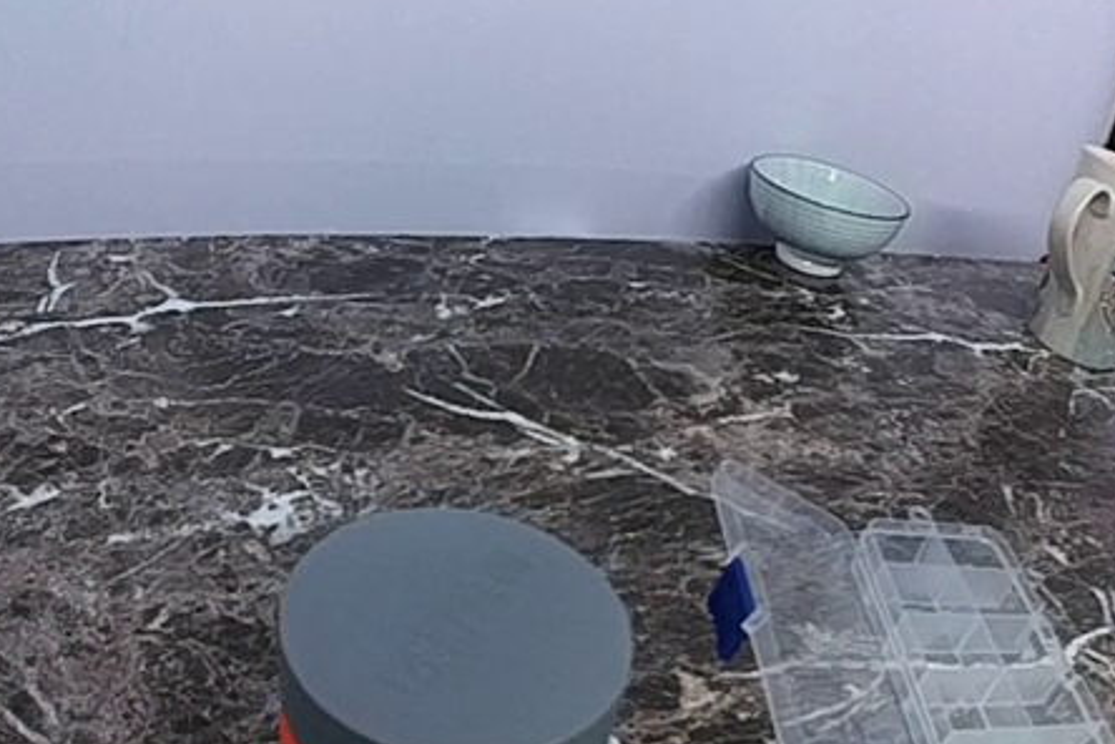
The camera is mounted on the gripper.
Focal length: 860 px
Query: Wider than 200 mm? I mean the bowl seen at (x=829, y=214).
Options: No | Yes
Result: No
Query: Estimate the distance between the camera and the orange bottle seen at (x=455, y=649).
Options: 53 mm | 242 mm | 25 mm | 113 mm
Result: 113 mm
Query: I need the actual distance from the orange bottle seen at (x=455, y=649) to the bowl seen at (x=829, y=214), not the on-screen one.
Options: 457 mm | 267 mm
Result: 457 mm
